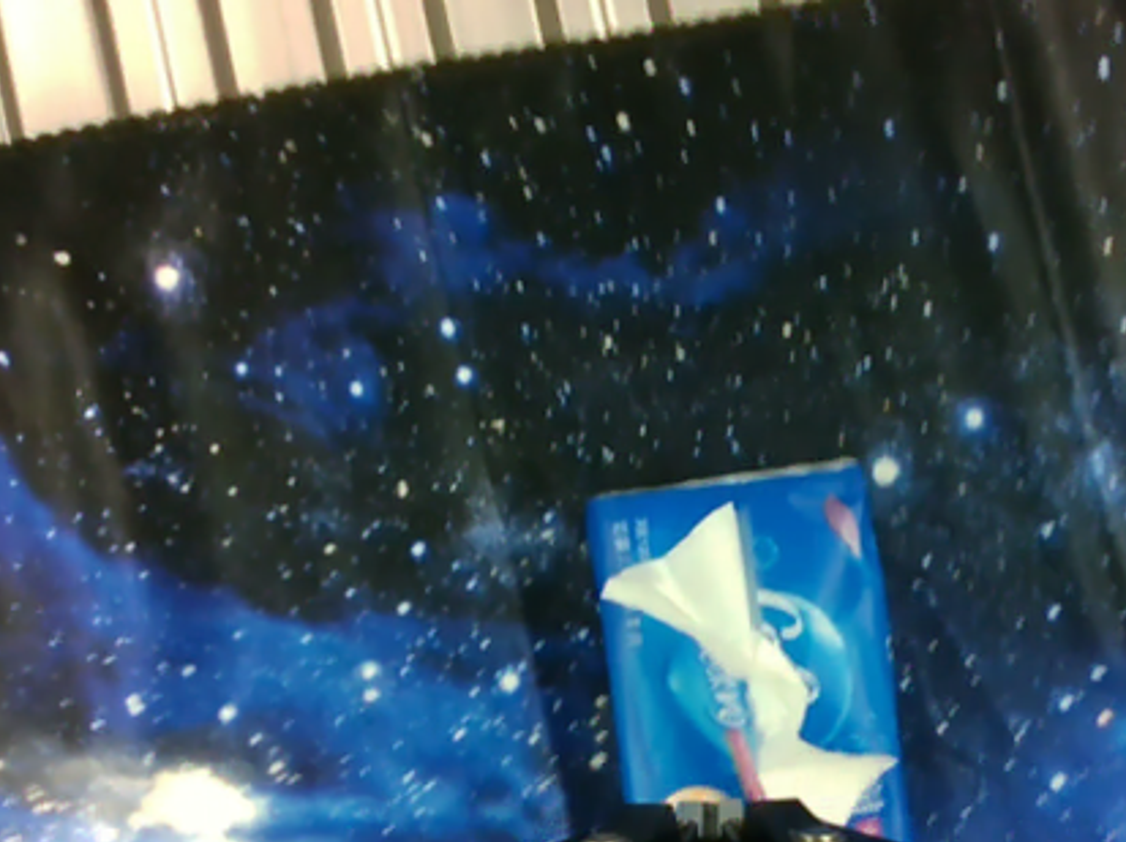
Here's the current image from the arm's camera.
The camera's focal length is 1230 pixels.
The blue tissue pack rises seven centimetres from the table.
